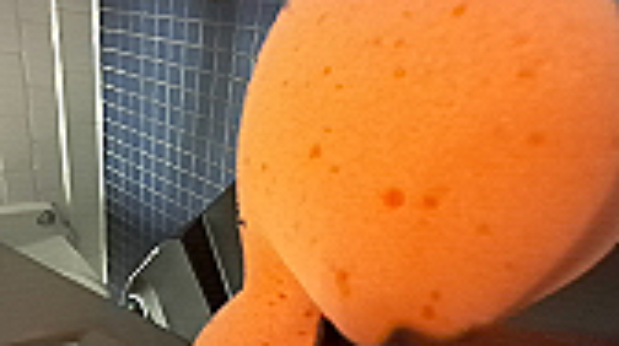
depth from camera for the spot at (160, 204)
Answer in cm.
~93.7 centimetres.

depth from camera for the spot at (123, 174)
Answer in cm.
~100.9 centimetres.

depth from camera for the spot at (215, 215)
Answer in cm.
~48.2 centimetres.

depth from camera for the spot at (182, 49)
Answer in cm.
~75.9 centimetres.

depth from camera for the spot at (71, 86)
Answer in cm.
~92.9 centimetres.

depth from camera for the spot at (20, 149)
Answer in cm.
~87.0 centimetres.

